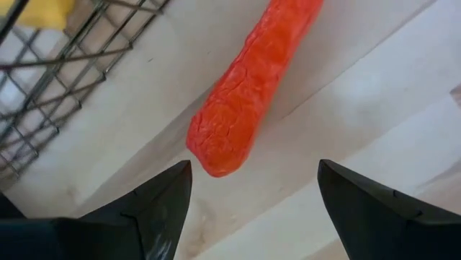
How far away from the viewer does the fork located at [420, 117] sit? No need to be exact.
This image doesn't seem to have a fork in it.
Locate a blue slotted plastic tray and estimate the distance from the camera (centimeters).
I don't see any blue slotted plastic tray in this image.
Locate the carrot and estimate the distance from the camera (centimeters).
[248, 91], 11 cm
